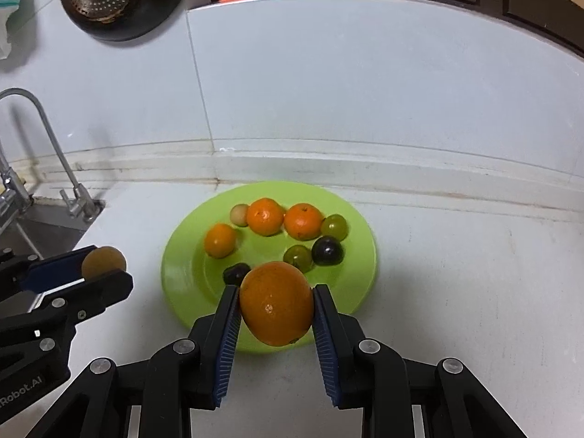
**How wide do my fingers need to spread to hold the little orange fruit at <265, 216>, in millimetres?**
40 millimeters.

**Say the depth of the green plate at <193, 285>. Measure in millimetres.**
265 millimeters.

